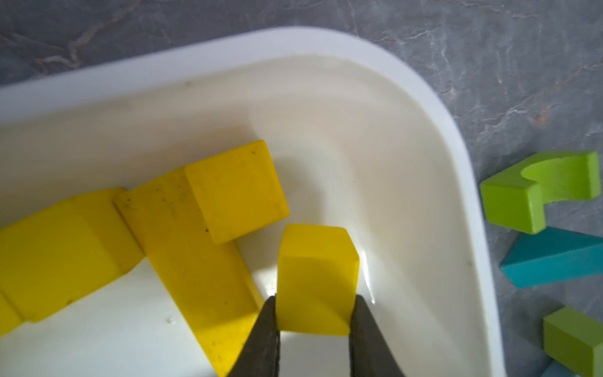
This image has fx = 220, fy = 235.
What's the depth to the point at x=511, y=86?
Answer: 142 millimetres.
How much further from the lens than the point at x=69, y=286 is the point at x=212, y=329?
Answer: 26 millimetres.
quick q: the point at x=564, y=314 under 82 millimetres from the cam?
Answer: No.
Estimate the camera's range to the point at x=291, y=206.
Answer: 119 millimetres.
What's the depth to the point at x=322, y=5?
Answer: 112 millimetres.
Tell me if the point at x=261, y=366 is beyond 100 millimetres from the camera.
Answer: No.
